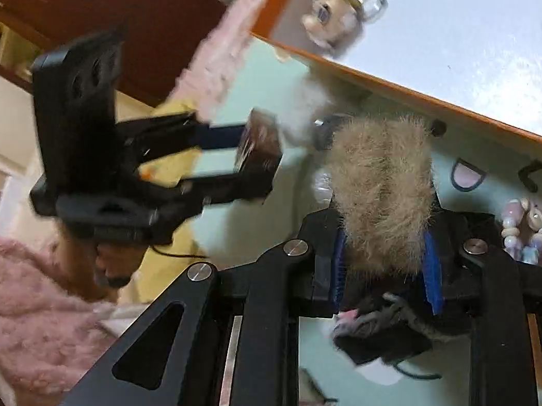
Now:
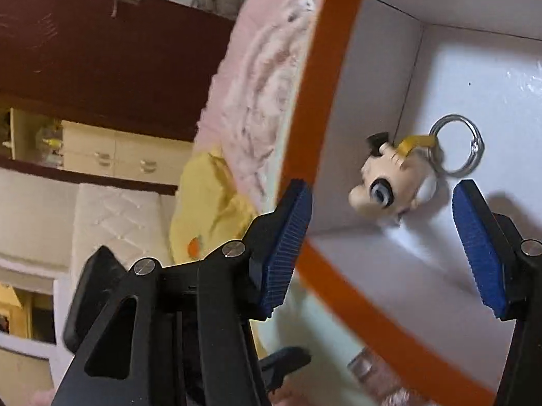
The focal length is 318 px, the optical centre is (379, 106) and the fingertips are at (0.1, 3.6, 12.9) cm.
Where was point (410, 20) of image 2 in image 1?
out of view
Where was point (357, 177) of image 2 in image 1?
[309, 10]
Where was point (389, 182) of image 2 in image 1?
[329, 7]
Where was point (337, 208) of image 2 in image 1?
[293, 38]
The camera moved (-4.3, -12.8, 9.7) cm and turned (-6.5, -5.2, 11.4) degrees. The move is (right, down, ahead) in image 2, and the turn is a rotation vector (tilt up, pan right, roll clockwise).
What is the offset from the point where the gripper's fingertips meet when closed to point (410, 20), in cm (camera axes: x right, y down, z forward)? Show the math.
Match in image 1: out of view, so can't triangulate
Estimated depth ≈ 16.5 cm
Right of the camera ≈ 1.7 cm
Down from the camera ≈ -4.6 cm
From the fingertips = (right, down, depth) - fingertips = (1.7, -4.6, 16.5) - (0.1, 3.6, 12.9) = (1.6, -8.2, 3.6) cm
Is that point where the fingertips would close? no
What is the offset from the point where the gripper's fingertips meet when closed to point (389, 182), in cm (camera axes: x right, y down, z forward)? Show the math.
Match in image 1: (329, 7)
Lens distortion: small
With the camera's turn undone = (329, 7) rotated by (6.5, 5.2, -11.4) degrees = (334, -23)
Shift in y = -23 - 182 = -205 px
Pixels from centre = -23 - 106 = -129 px
Depth = (focal length · move down - pixels from centre · move ahead) / shift = (318 · (-12.8) - (-129) · 9.7) / (-205) = (-4070.4 - (-1251.3)) / (-205) = -2819.1 / (-205) = 13.8 cm
Right of the camera = (x - centre x) · depth / focal length = (389 - 379) · 13.8 / 318 = 0.4 cm
Down from the camera = (y - centre y) · depth / focal length = (182 - 106) · 13.8 / 318 = 3.3 cm
From the fingertips = (right, down, depth) - fingertips = (0.4, 3.3, 13.8) - (0.1, 3.6, 12.9) = (0.3, -0.3, 0.9) cm
Is that point where the fingertips would close? maybe
